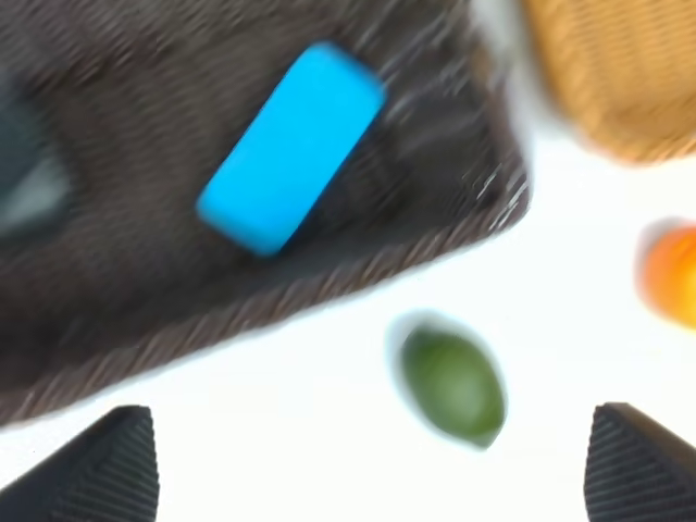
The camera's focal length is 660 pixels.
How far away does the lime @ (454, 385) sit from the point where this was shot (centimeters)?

About 34.8 cm.

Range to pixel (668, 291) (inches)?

The camera is 16.2 in from pixel (668, 291).

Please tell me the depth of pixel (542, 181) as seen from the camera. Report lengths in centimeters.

Its depth is about 41.0 cm.

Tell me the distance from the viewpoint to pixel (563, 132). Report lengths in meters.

Roughly 0.413 m.

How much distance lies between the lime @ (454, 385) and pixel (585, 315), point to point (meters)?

It comes to 0.117 m.

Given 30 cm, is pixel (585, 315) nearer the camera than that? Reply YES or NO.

NO

